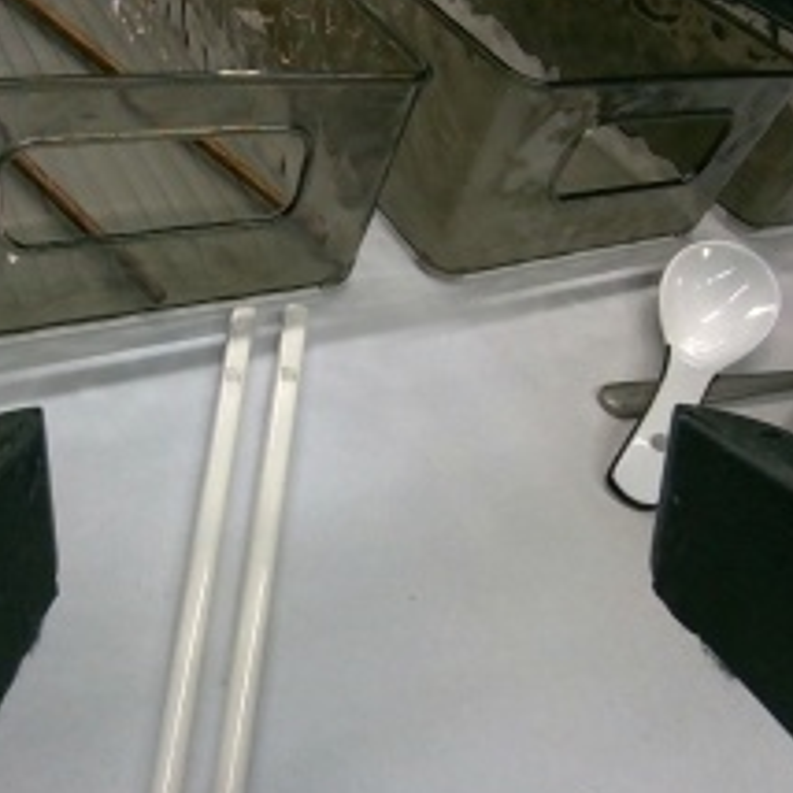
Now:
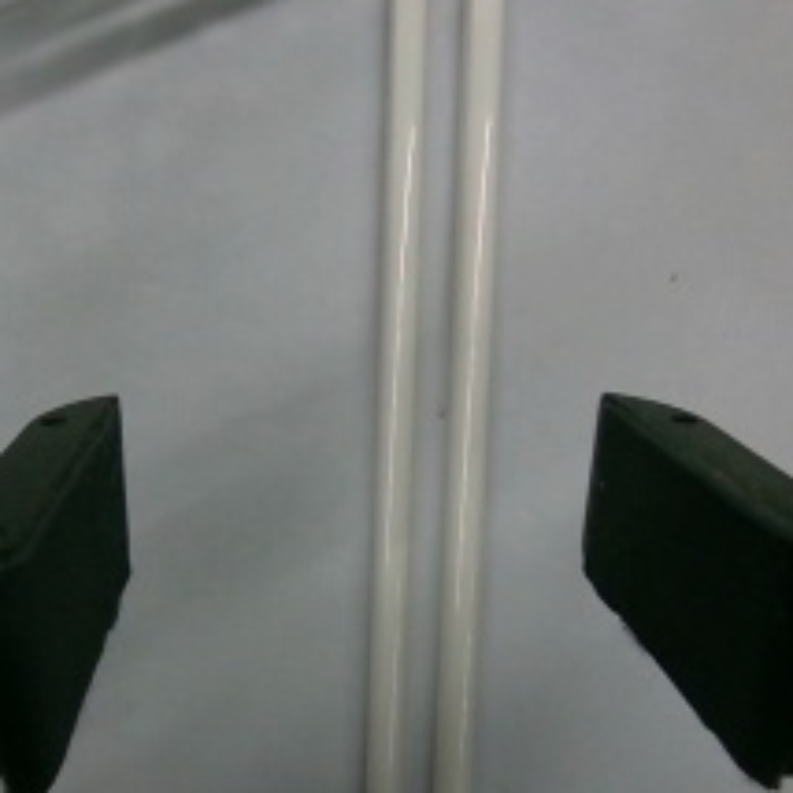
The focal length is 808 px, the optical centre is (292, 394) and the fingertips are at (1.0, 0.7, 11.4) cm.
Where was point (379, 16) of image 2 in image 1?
[210, 399]
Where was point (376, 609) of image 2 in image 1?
out of view
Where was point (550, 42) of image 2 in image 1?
[328, 431]
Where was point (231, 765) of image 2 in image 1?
out of view
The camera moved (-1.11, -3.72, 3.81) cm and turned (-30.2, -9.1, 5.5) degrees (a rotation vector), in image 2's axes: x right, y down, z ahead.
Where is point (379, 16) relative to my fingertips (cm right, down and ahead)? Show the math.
Same point in image 1: (210, 399)
Lens distortion: small
Corrected for the turn = (210, 399) rotated by (30.2, 9.1, -5.5) degrees = (317, -66)
Disparity in y = -66 - 16 = -82 px
Pixels from centre = -66 - 394 = -460 px
Depth = (focal length * move down - pixels from centre * move ahead) / disparity = (808 * (-3.72) - (-460) * 3.81) / (-82) = (-3005.76 - (-1752.6)) / (-82) = -1253.16 / (-82) = 15.3 cm
Right of the camera = (x - centre x) * depth / focal length = (379 - 292) * 15.3 / 808 = 1.6 cm
Down from the camera = (y - centre y) * depth / focal length = (16 - 394) * 15.3 / 808 = -7.2 cm
From the fingertips = (right, down, depth) - fingertips = (1.6, -7.2, 15.3) - (1.0, 0.7, 11.4) = (0.6, -7.9, 3.9) cm
Between the fingers? no
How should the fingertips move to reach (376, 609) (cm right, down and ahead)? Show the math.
Same point in image 1: out of view, so can't triangulate
Estimated depth ~ 13.3 cm
Right of the camera = (x - centre x) * depth / focal length = (376 - 292) * 13.3 / 808 = 1.4 cm
Down from the camera = (y - centre y) * depth / focal length = (609 - 394) * 13.3 / 808 = 3.5 cm
From the fingertips = (right, down, depth) - fingertips = (1.4, 3.5, 13.3) - (1.0, 0.7, 11.4) = (0.4, 2.8, 1.9) cm
Between the fingers? no
